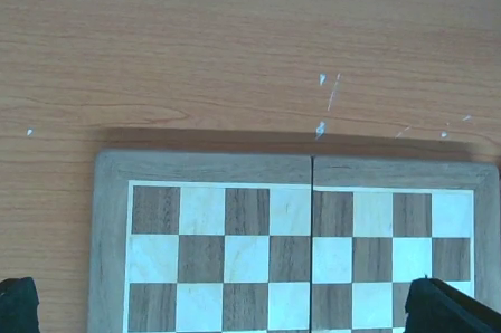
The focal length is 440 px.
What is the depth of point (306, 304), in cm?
28.8
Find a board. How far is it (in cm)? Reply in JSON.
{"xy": [252, 276], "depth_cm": 28.5}
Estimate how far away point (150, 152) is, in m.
0.28
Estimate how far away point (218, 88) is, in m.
0.32
